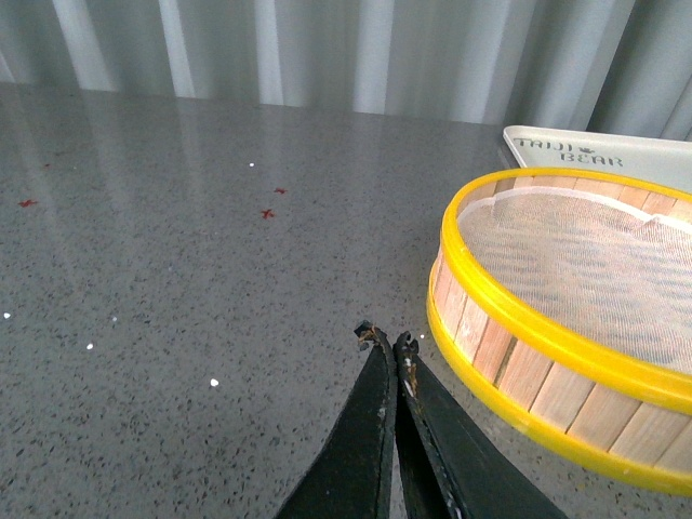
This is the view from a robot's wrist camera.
* **point (495, 269) z distance from camera (m):** 0.283
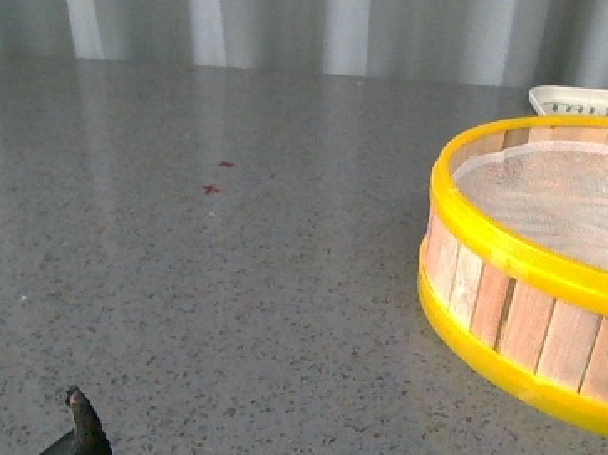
* **point (242, 235) z distance from camera (m):** 0.401
